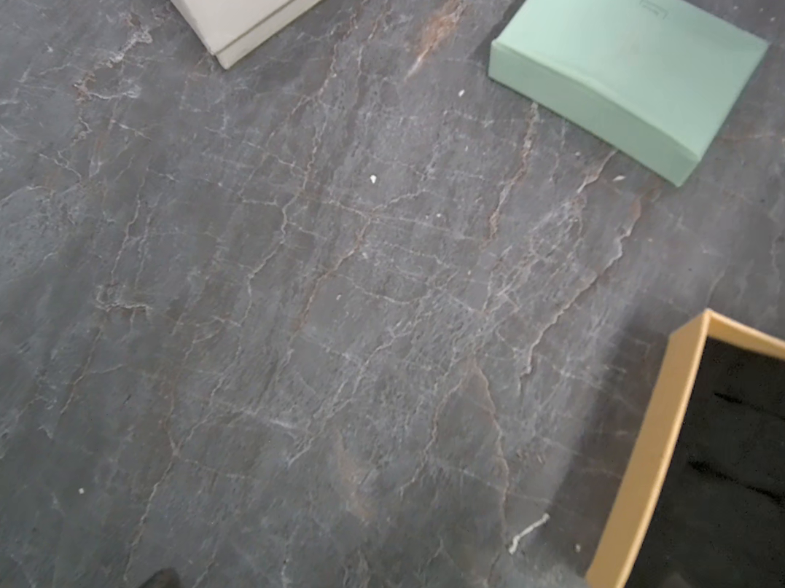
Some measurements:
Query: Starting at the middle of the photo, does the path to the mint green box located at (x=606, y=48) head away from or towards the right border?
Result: Towards
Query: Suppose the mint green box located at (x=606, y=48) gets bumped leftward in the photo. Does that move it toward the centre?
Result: Yes
